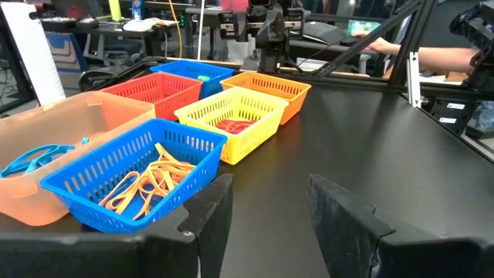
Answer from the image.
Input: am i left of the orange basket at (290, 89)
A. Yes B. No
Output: A
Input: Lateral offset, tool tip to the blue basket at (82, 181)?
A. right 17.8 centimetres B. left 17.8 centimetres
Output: B
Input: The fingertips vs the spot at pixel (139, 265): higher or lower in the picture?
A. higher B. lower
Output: A
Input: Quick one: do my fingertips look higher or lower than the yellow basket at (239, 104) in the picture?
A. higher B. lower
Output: B
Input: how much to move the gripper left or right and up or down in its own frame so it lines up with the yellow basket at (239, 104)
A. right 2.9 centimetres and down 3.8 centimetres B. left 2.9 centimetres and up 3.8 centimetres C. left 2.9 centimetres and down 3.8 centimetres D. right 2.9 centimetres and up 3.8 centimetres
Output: C
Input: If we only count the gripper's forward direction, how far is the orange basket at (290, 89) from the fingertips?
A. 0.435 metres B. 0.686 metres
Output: A
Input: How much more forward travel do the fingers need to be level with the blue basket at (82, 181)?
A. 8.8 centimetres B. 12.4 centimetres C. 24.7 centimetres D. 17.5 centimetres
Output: B
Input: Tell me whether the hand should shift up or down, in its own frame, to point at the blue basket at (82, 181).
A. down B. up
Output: A
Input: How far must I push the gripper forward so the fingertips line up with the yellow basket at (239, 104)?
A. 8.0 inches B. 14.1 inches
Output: B
